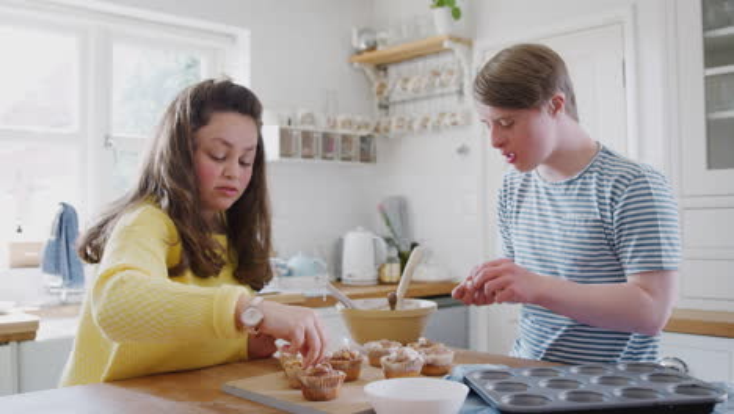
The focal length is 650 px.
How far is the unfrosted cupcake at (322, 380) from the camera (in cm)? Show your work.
Edges: (299, 378), (345, 378)
Real size ≈ 6.9 cm
Size in pixels = 345 − 299 = 46 px
Distance = focal length × real size ÷ size in pixels = 650 × 6.9 ÷ 46 = 97.5 cm
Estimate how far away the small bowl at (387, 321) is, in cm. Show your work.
Edges: (339, 312), (437, 309)
Real size ≈ 18.7 cm
Size in pixels = √((437 − 339)² + (312 − 309)²) = 98 px
Distance = focal length × real size ÷ size in pixels = 650 × 18.7 ÷ 98 = 124.0 cm
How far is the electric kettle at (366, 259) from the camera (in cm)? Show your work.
Edges: (360, 227), (360, 284)
Real size ≈ 29.1 cm
Size in pixels = 284 − 227 = 57 px
Distance = focal length × real size ÷ size in pixels = 650 × 29.1 ÷ 57 = 331.8 cm
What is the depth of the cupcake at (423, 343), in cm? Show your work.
Edges: (406, 345), (440, 343)
Real size ≈ 6.4 cm
Size in pixels = √((440 − 406)² + (345 − 343)²) = 34 px
Distance = focal length × real size ÷ size in pixels = 650 × 6.4 ÷ 34 = 122.4 cm
